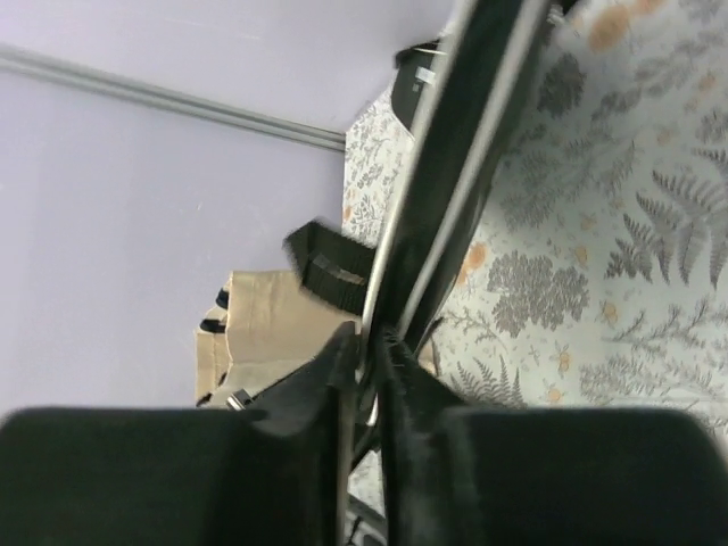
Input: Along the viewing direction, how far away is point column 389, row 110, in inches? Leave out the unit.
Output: 30.4
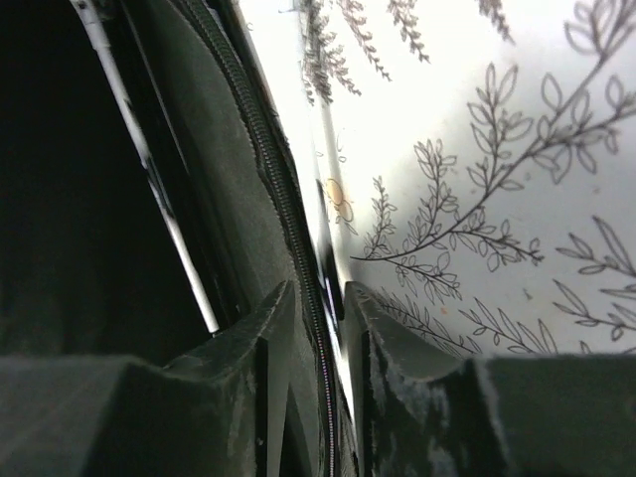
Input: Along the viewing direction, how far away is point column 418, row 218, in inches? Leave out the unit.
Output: 3.9
